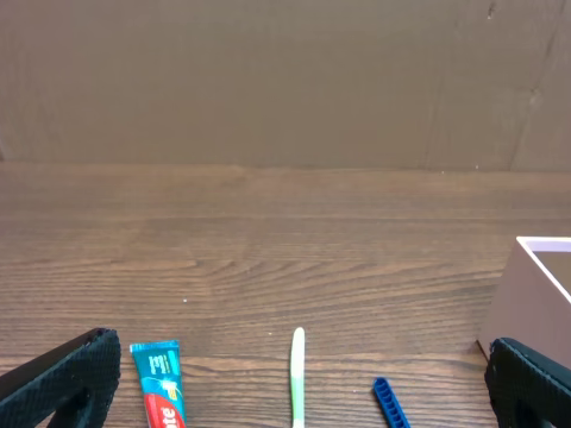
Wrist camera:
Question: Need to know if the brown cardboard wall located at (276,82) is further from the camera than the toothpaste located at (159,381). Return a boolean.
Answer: true

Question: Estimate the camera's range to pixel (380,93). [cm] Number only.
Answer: 55.6

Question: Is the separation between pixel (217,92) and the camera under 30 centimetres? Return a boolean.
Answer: false

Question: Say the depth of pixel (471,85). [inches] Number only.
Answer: 21.6

